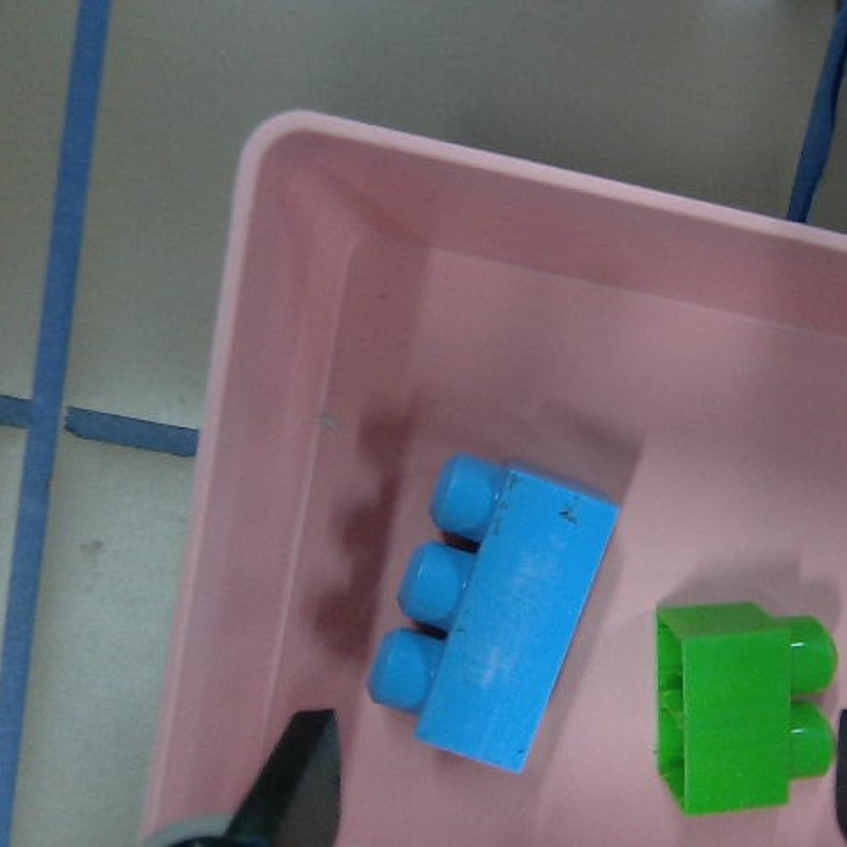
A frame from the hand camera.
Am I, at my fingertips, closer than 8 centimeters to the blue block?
no
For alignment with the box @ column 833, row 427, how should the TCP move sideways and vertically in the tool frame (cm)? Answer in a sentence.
Lining up the fingers on the box means moving them 10.5 centimeters to the right and 3.9 centimeters up.
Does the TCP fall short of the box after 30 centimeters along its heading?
no
